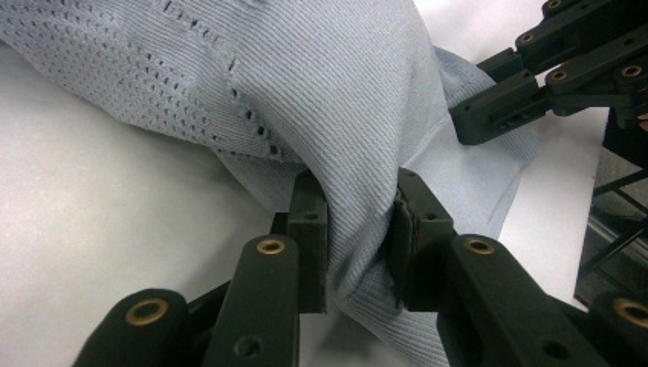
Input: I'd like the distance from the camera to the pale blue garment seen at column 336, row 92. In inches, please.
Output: That's 3.4 inches.
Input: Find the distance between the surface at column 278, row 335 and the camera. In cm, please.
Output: The depth is 4.9 centimeters.
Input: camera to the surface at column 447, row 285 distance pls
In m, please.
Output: Around 0.074 meters.
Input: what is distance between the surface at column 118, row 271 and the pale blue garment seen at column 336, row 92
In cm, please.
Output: I'd say 9.4 centimeters.
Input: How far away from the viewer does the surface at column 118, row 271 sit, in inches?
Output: Roughly 4.4 inches.
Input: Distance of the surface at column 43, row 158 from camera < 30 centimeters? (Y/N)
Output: Y.
